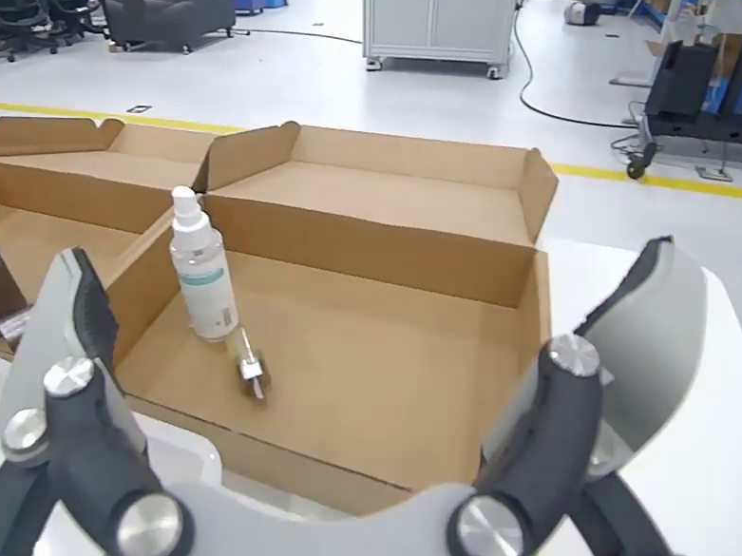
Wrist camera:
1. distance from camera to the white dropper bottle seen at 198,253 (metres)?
In this image, the depth of the white dropper bottle seen at 198,253 is roughly 0.335 m.
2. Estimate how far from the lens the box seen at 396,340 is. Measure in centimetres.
The distance from the camera to the box seen at 396,340 is 37.7 cm.
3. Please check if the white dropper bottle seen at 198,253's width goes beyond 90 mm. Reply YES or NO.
NO
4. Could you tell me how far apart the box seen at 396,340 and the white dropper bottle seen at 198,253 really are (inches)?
Straight-line distance, the box seen at 396,340 to the white dropper bottle seen at 198,253: 6.9 in.
